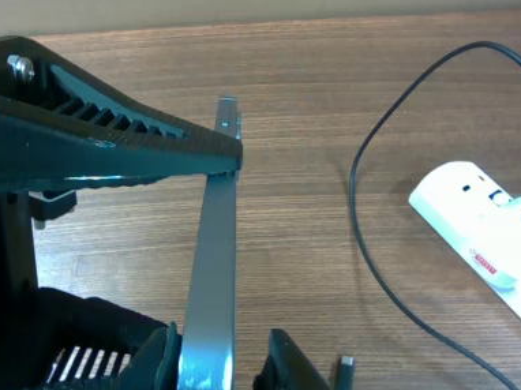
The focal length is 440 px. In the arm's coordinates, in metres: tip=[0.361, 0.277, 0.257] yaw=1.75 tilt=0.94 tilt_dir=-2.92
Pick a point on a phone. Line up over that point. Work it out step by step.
Phone: pixel (214, 257)
Where the gripper would land: (219, 349)
Error right in the image ≈ -0.001 m
Error up in the image ≈ 0.017 m
Image right, in the arm's axes = (cos(yaw), sin(yaw)) = (cos(1.75), sin(1.75)) = (-0.178, 0.984)
Image up, in the arm's axes = (-sin(yaw), cos(yaw)) = (-0.984, -0.178)
Move = error right × image right + error up × image up = -0.001 × (-0.178, 0.984) + 0.017 × (-0.984, -0.178) = (-0.017, -0.004) m
New position = tip + move = (0.361, 0.277) + (-0.017, -0.004) = (0.344, 0.273) m
Distance to move = √((-0.017)² + (-0.004)²) = 0.017 m
Already lined up (within 0.02 m)? 0.017 < 0.02, so yes
